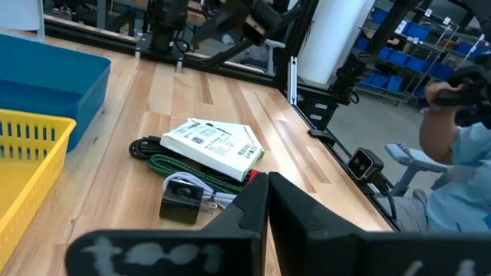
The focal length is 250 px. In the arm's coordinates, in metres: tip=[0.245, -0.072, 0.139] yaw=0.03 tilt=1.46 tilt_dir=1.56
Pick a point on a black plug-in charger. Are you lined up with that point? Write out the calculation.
Black plug-in charger: at (182, 195)
Where the gripper would land if it went straight down: below the image
Gap right in the image ≈ -0.043 m
Gap up in the image ≈ 0.110 m
Image right, in the arm's axes = (cos(yaw), sin(yaw)) = (cos(0.03), sin(0.03)) = (1.000, 0.030)
Image up, in the arm's axes = (-sin(yaw), cos(yaw)) = (-0.030, 1.000)
Move = gap right · image right + gap up · image up = -0.043 · (1.000, 0.030) + 0.110 · (-0.030, 1.000) = (-0.046, 0.109) m
Goal = tip + move = (0.245, -0.072) + (-0.046, 0.109) = (0.199, 0.037) m
Distance to move = √((-0.046)² + 0.109²) = 0.118 m
Lined up (within 0.02 m)? 0.118 ≥ 0.02, so no
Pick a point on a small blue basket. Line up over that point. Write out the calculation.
Small blue basket: at (54, 77)
Where the gripper would land if it went straight down: below the image
Gap right in the image ≈ -0.299 m
Gap up in the image ≈ 0.306 m
Image right, in the arm's axes = (cos(yaw), sin(yaw)) = (cos(0.03), sin(0.03)) = (1.000, 0.030)
Image up, in the arm's axes = (-sin(yaw), cos(yaw)) = (-0.030, 1.000)
Move = gap right · image right + gap up · image up = -0.299 · (1.000, 0.030) + 0.306 · (-0.030, 1.000) = (-0.308, 0.297) m
Goal = tip + move = (0.245, -0.072) + (-0.308, 0.297) = (-0.063, 0.225) m
Distance to move = √((-0.308)² + 0.297²) = 0.428 m
Lined up before moving (within 0.02 m)? 0.428 ≥ 0.02, so no
